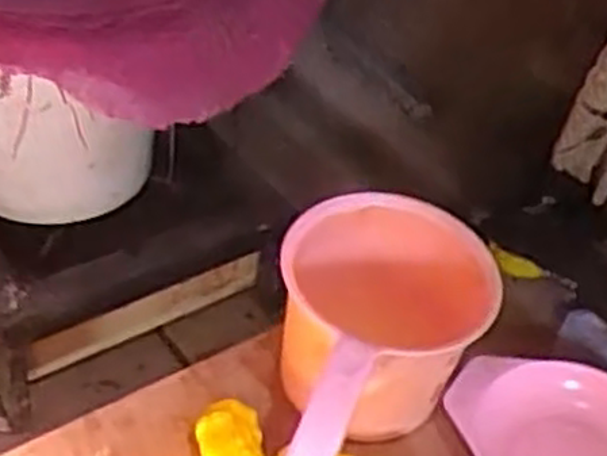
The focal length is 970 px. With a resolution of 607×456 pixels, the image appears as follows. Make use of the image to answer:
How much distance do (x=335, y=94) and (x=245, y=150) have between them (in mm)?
132

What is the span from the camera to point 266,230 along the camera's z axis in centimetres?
91.7

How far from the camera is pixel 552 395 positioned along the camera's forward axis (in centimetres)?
70.7

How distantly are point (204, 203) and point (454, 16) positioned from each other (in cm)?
38.9

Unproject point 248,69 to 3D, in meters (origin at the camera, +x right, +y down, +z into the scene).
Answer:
(-0.040, -0.114, 0.709)

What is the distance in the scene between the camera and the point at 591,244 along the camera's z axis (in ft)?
2.76

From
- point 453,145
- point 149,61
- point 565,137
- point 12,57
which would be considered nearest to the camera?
point 12,57

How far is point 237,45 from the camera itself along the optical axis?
2.320ft

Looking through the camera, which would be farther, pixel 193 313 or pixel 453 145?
pixel 453 145

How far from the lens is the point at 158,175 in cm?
93.7

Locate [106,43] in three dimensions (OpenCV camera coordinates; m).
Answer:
(-0.133, -0.123, 0.654)

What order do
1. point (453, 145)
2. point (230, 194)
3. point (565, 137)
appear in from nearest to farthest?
point (565, 137), point (230, 194), point (453, 145)

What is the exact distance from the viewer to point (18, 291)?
2.650ft

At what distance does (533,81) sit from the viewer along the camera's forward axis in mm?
1070

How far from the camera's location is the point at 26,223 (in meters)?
0.90

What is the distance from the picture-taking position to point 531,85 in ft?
3.52

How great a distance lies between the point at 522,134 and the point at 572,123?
0.25 meters

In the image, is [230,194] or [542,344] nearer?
[542,344]

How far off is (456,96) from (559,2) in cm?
18.1

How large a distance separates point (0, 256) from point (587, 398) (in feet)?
1.62

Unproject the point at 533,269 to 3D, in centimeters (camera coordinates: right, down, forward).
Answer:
(18.6, 3.4, 79.8)

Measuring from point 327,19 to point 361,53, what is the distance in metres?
0.06

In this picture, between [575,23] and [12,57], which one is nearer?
[12,57]
